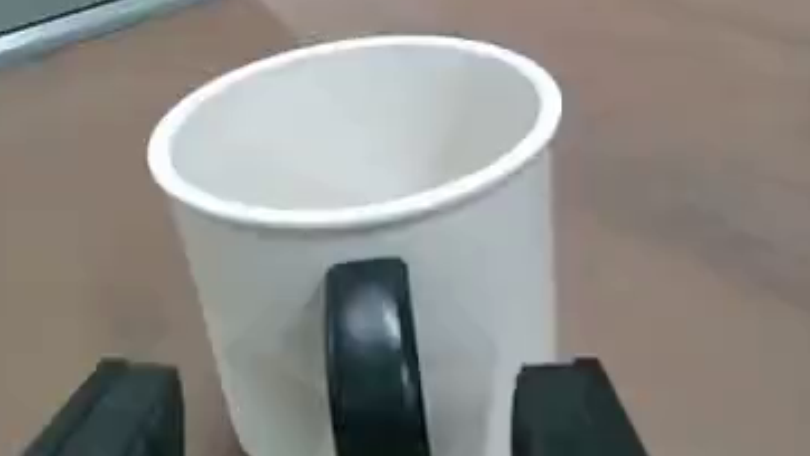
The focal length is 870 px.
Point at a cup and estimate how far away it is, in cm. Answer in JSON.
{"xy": [359, 182], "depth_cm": 25.6}
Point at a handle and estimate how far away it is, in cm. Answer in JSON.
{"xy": [372, 361], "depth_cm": 14.9}
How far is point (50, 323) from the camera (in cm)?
28.6
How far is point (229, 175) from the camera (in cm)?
22.7
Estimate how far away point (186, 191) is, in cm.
17.7
